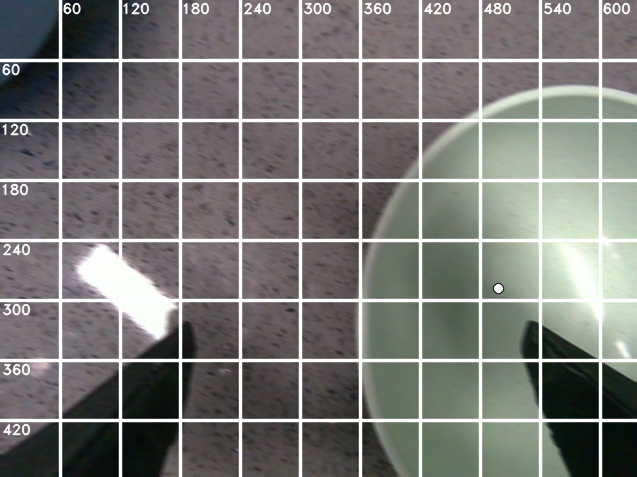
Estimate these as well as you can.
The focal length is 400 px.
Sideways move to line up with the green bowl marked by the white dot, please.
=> right by 0.061 metres
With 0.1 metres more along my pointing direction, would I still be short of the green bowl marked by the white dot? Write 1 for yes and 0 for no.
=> 0
